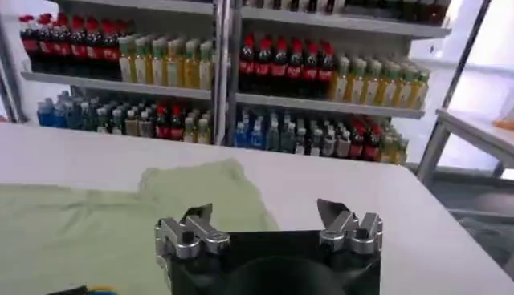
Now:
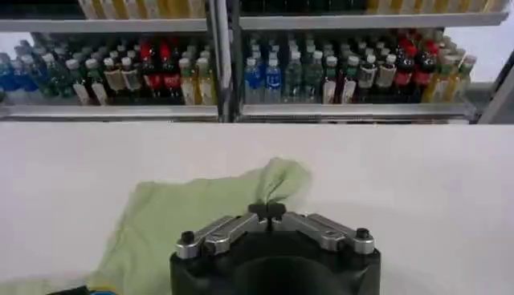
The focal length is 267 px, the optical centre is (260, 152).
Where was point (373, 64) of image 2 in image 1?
[332, 136]
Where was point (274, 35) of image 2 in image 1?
[261, 111]
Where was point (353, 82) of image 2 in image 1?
[318, 149]
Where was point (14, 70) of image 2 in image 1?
[54, 111]
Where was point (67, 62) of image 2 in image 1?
[98, 110]
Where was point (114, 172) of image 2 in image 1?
[154, 159]
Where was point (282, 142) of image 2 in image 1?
[245, 157]
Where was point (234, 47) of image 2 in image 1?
[229, 114]
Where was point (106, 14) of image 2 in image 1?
[138, 80]
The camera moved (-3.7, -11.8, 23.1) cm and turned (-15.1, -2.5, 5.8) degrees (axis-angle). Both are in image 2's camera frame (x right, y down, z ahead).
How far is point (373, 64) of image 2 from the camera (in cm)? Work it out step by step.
In image 1: (332, 136)
Lens distortion: small
Corrected for the turn = (332, 136) rotated by (15.1, 2.5, -5.8) degrees = (343, 53)
Shift in x = 343 - 373 = -30 px
Pixels from centre = 343 - 260 = 83 px
Depth = (focal length × move right - pixels from centre × move ahead) / shift = (267 × (-3.7) - 83 × 23.1) / (-30) = (-987.9 - 1917.3) / (-30) = -2905.2 / (-30) = 96.8 cm
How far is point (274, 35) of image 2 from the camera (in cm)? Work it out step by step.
In image 1: (261, 111)
Lens distortion: small
Corrected for the turn = (261, 111) rotated by (15.1, 2.5, -5.8) degrees = (265, 34)
Shift in x = 265 - 274 = -9 px, too small to triangulate
Depth by eye ≈ 112.0 cm
